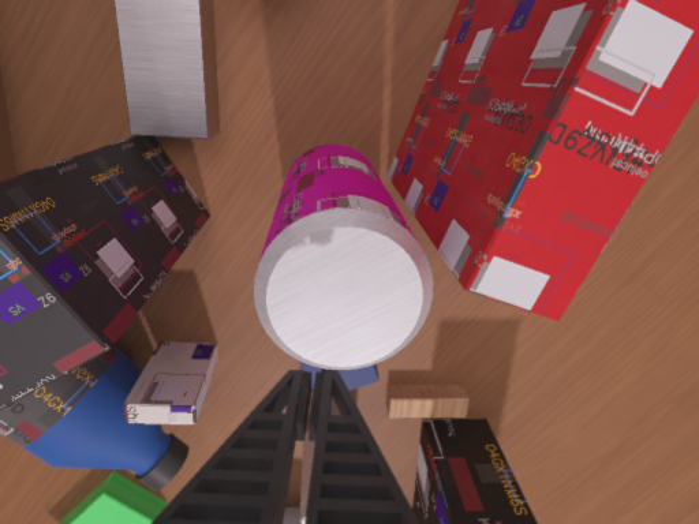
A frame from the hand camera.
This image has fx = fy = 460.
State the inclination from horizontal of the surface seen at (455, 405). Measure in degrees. 3 deg
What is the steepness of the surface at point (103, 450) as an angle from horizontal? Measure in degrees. 32 deg
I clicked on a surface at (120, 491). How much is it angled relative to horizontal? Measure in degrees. 90 deg
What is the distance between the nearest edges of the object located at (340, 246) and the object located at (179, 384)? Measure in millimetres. 94 mm
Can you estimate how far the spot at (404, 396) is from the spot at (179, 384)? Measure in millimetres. 139 mm
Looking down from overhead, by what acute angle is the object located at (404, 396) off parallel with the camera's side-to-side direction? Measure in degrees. 3 deg
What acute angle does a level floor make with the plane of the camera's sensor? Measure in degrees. 23 deg
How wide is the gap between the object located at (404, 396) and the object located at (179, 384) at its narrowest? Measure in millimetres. 112 mm
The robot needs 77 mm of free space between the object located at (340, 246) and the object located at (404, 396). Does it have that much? yes
